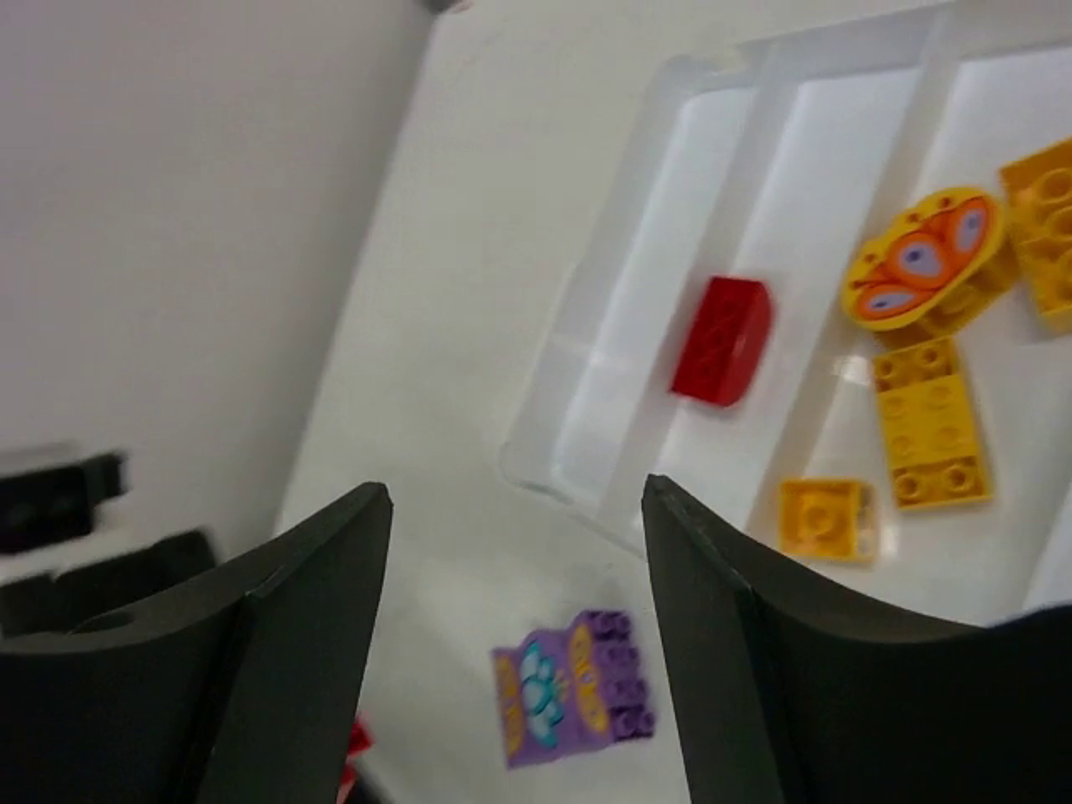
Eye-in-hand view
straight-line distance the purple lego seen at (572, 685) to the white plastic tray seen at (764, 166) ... 29 cm
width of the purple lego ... 6 cm
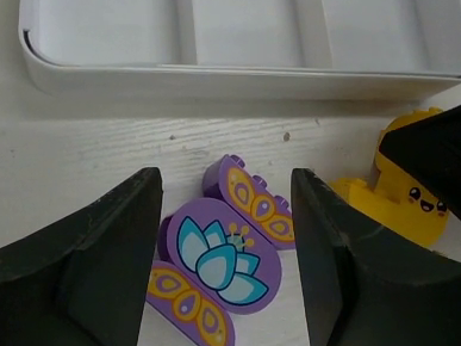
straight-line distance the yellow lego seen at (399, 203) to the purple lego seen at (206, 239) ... 11 cm
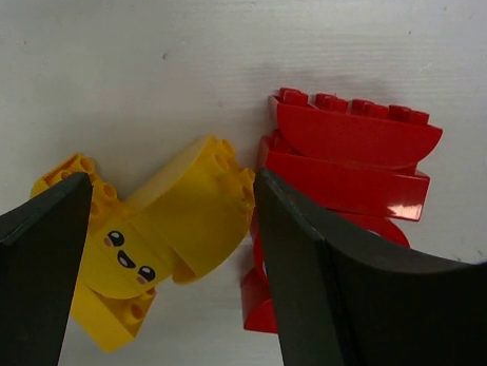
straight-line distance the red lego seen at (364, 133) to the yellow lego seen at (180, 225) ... 8 cm
